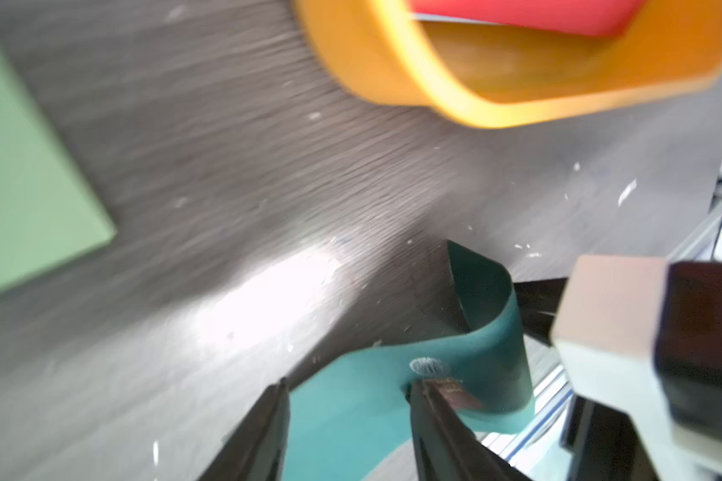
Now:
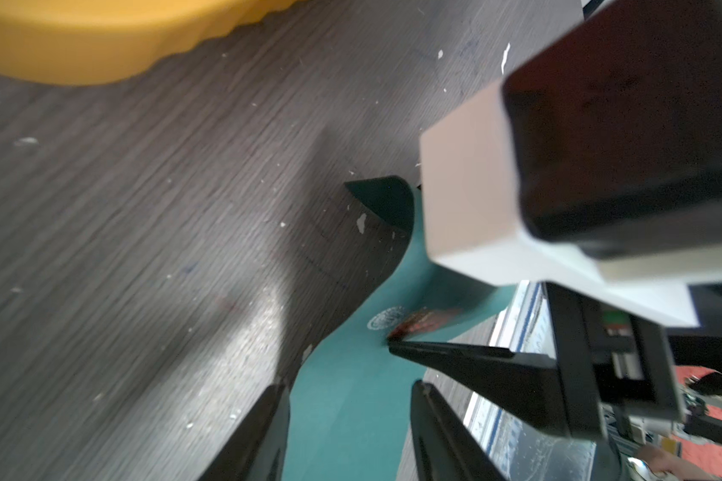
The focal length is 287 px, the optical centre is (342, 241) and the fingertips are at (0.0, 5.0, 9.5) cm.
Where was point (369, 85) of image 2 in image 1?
[513, 167]
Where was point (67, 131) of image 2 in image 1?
[334, 118]
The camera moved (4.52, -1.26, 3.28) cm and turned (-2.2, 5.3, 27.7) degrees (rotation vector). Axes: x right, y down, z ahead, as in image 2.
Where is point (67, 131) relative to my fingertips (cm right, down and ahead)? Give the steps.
Match in image 1: (334, 118)
Lens distortion: small
Without the rotation = (334, 118) rotated by (2.2, -5.3, -27.7) degrees = (247, 128)
Disparity in x = 247 - 67 = 180 px
Pixels from centre = 247 - 342 = -95 px
Depth = (focal length × move right - pixels from centre × move ahead) / disparity = (287 × 4.52 - (-95) × 3.28) / 180 = (1297.24 - (-311.6)) / 180 = 1608.84 / 180 = 8.9 cm
Right of the camera ≈ -8.7 cm
Down from the camera ≈ -3.2 cm
From the fingertips = (right, down, depth) - fingertips = (-8.7, -3.2, 8.9) - (0.0, 5.0, 9.5) = (-8.7, -8.2, -0.6) cm
If I closed now, would that point be between the fingertips? no
